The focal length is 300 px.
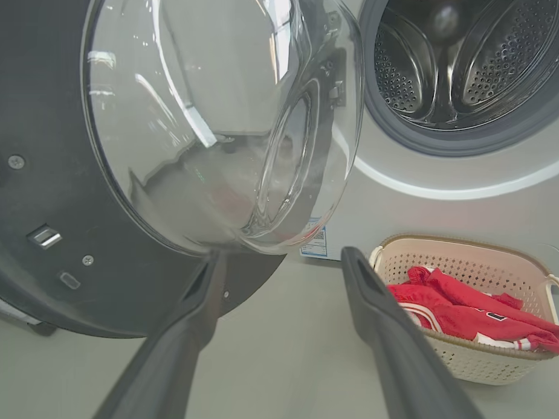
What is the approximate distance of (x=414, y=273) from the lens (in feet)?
1.860

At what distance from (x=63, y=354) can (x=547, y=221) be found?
93.0 cm

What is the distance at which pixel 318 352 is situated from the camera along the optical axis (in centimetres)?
53.9

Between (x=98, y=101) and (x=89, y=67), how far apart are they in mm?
18

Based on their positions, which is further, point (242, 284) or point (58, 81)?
point (242, 284)

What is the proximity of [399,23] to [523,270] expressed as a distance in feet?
1.882

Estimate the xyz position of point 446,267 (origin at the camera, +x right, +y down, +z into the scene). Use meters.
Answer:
(0.318, 0.111, 0.563)

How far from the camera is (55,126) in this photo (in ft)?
0.521

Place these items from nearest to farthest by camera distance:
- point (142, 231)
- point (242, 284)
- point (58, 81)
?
point (58, 81) < point (142, 231) < point (242, 284)

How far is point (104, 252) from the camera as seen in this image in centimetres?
19.9

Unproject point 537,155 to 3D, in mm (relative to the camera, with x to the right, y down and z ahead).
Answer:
(390, -82, 435)

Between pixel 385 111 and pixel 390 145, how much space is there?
0.062 meters

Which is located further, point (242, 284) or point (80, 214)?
point (242, 284)

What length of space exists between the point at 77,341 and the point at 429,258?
73.8cm

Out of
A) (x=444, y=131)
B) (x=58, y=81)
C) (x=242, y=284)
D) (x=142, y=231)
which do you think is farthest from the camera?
(x=444, y=131)

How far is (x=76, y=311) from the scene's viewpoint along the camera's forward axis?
195 mm

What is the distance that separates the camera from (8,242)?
6.21 inches

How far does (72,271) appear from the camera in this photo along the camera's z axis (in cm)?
18.7

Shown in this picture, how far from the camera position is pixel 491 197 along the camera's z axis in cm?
47.9

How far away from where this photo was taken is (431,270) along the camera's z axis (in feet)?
1.885

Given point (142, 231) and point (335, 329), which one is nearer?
point (142, 231)

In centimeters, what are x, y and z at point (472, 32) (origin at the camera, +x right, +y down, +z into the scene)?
(42.3, -38.8, 62.3)

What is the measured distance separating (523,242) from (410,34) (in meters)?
0.508
